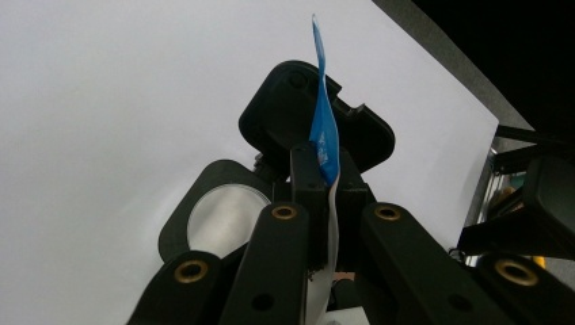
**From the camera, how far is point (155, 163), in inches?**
9.8 inches

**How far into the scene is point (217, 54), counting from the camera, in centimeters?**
29.0 centimeters

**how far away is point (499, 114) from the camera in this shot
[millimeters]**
1467 millimeters

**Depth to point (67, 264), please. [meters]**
0.212 meters

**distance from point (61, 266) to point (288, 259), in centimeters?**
22.8 centimeters

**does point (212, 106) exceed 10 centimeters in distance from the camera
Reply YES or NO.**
YES

